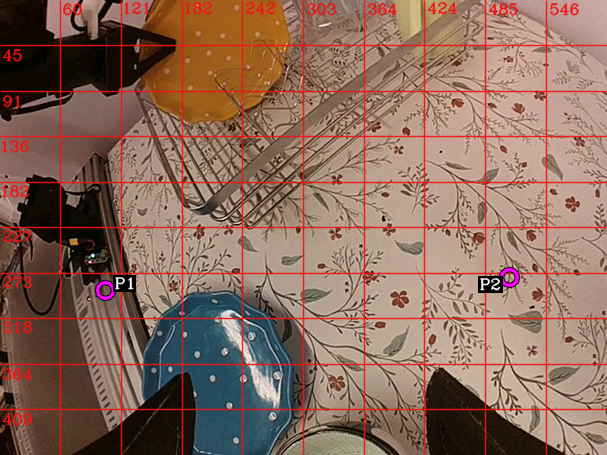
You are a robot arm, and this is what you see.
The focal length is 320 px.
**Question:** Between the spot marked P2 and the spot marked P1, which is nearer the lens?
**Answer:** the spot marked P2

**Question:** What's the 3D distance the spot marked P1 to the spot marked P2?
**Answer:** around 53 cm

